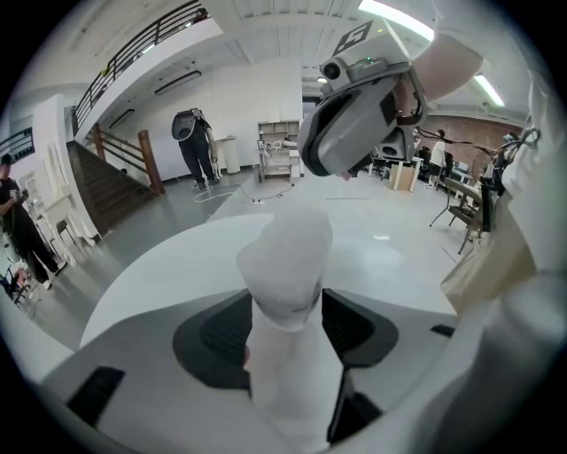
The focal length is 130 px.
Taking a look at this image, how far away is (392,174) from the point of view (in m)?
2.44

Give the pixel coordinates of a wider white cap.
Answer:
(285, 256)

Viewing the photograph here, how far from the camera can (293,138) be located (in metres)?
2.68

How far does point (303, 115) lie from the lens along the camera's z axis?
243.8 centimetres

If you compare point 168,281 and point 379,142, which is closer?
point 379,142

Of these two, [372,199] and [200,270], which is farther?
[372,199]

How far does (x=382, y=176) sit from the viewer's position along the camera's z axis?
3.02 m

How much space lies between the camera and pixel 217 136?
2.59 m

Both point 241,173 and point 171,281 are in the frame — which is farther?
point 241,173

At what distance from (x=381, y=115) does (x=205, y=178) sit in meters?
2.59

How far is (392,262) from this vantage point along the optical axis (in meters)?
0.16

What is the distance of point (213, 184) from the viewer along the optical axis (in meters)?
2.08

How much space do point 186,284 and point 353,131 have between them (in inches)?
9.26

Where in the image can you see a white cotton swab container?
(283, 292)

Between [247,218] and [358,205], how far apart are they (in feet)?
6.75

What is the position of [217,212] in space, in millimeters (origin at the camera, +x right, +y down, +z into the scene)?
(-691, -141, 1258)

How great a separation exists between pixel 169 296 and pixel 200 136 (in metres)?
2.32

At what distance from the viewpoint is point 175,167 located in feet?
9.29

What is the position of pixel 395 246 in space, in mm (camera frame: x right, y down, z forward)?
(1169, 221, 1189)
